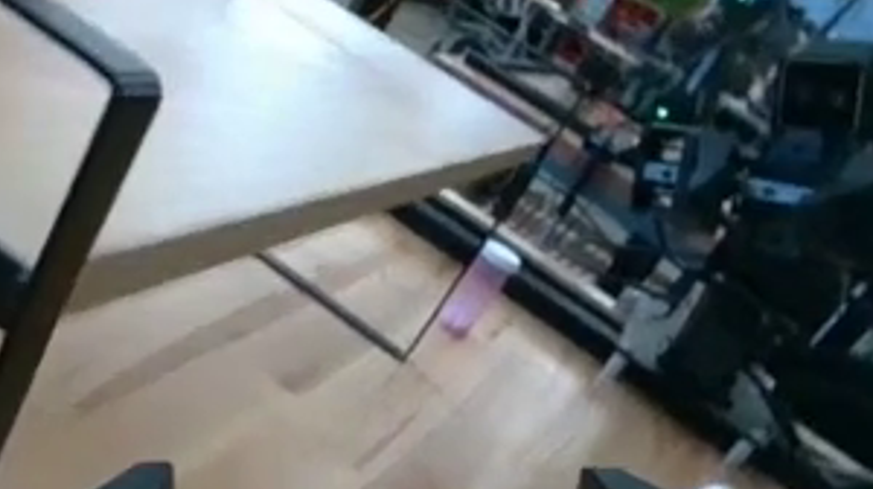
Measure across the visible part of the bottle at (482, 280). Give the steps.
Real size ~ 6.5 cm
Endpoints: (446, 326), (508, 249)
Size in pixels = sqrt((508 - 446)**2 + (326 - 249)**2) = 99 px
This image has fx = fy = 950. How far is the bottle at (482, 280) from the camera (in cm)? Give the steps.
Depth = focal length * real size / size in pixels = 950 * 6.5 / 99 = 62.4 cm
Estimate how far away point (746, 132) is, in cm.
56.0
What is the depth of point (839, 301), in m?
0.652
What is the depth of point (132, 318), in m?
0.439
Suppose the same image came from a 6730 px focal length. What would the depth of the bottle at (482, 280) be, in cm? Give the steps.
Depth = focal length * real size / size in pixels = 6730 * 6.5 / 99 = 441.9 cm
